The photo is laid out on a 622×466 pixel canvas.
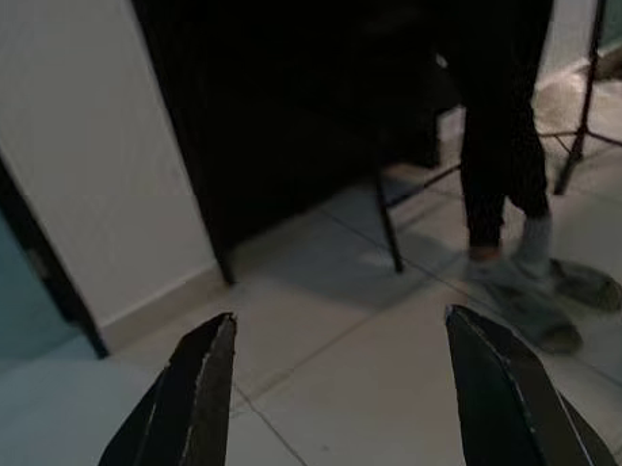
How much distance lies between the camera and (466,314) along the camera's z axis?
0.103 metres

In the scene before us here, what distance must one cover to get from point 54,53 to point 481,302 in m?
0.972

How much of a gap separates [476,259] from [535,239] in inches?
5.40

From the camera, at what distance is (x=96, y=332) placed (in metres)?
1.220

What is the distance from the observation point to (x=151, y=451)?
0.234 feet

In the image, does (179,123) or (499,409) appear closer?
(499,409)

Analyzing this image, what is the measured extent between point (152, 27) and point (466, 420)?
40.98 inches

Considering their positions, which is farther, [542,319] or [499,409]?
[542,319]

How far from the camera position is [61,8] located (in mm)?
920

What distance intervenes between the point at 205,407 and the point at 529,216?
1.254 meters

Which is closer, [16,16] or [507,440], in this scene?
[507,440]

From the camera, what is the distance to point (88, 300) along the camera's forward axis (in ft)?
3.877

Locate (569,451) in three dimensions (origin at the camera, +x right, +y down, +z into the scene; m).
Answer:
(0.034, 0.028, 0.071)

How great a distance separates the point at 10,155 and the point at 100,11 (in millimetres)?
295

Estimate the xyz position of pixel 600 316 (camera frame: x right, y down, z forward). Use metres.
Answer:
(0.598, 0.173, 1.150)

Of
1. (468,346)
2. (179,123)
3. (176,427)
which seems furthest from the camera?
(179,123)

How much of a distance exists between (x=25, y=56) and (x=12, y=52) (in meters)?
0.018

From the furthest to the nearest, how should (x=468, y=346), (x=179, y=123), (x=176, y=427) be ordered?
(x=179, y=123) → (x=468, y=346) → (x=176, y=427)

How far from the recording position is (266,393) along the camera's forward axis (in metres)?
1.111

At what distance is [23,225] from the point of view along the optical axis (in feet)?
3.401

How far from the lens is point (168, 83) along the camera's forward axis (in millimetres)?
1073

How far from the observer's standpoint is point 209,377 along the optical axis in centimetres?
8.9

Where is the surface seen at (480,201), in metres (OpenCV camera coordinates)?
(0.368, -0.069, 1.224)
